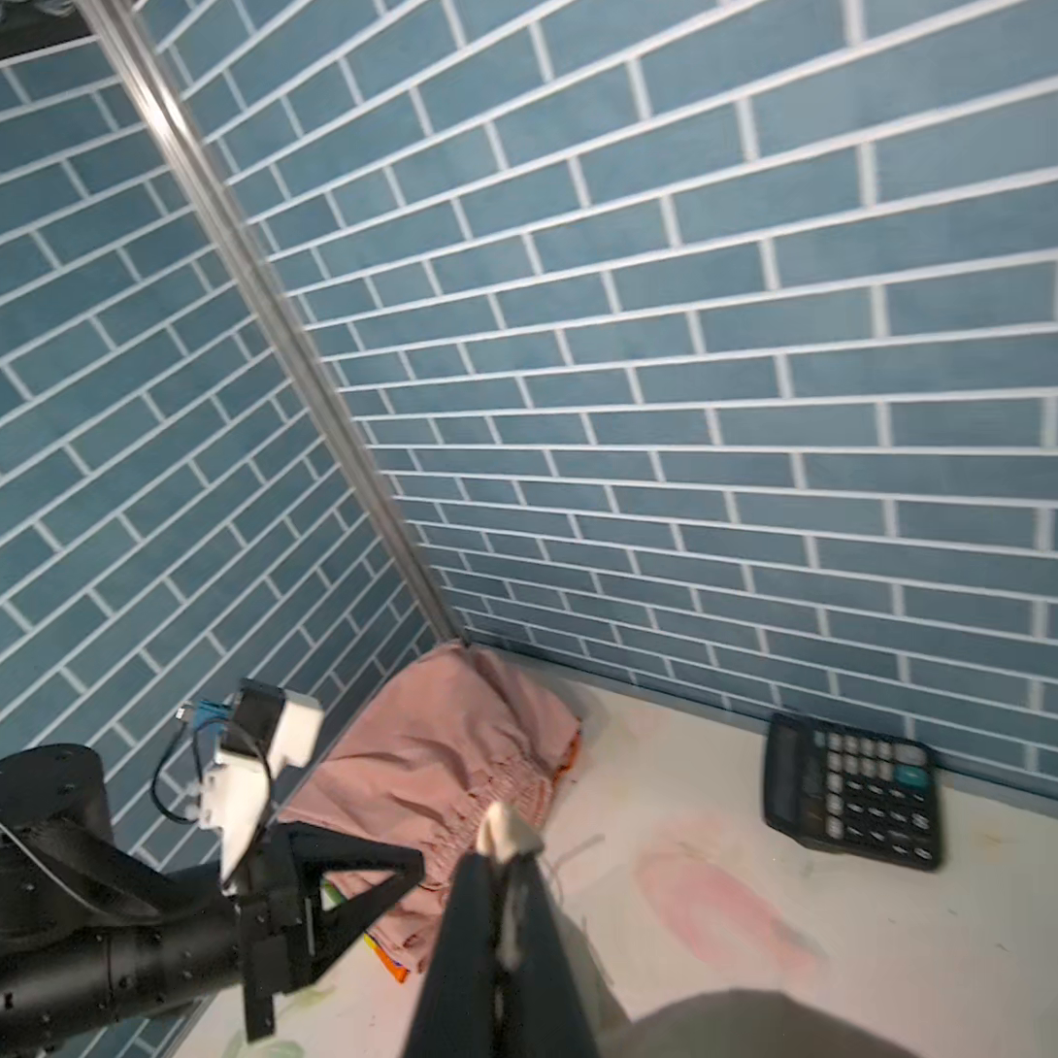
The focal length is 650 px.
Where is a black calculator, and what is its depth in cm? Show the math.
Position in the image: (851, 784)
Edges: (844, 852), (867, 731)
Size in the image = √((867 − 844)² + (852 − 731)²) = 123 px
Physical size ≈ 11.4 cm
Depth = focal length × physical size / size in the image = 650 × 11.4 / 123 = 60.2 cm
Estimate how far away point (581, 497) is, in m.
0.703
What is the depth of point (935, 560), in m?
0.512
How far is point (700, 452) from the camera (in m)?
0.580
